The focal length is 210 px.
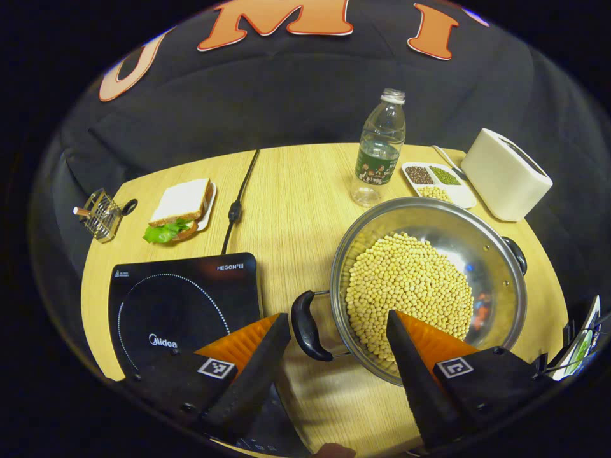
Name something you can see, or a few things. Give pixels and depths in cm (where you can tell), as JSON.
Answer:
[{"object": "flat black glass induction cooktop", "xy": [182, 306]}, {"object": "light wooden table", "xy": [296, 190], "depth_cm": 36.2}]

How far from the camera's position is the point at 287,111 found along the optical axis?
42.2cm

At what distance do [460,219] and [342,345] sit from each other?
0.244 metres

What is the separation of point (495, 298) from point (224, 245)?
0.386 m

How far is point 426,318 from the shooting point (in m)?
0.193

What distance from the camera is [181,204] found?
295 mm

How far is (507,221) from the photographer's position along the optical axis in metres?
0.290

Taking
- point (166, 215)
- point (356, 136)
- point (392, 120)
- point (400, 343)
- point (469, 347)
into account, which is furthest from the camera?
point (356, 136)

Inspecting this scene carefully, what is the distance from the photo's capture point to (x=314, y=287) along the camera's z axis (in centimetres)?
24.7

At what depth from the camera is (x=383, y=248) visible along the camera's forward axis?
258 mm

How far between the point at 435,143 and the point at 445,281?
1.716 feet

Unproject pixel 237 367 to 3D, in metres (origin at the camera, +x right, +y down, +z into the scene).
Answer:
(-0.035, 0.073, 0.069)

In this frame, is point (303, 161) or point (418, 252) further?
point (303, 161)

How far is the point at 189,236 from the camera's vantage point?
30.4cm

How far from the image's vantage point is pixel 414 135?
47.2 cm

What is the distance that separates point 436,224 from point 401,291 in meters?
0.120

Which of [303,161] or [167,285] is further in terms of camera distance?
[303,161]

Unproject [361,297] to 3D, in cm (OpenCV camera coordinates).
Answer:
(6.5, 9.3, 22.2)
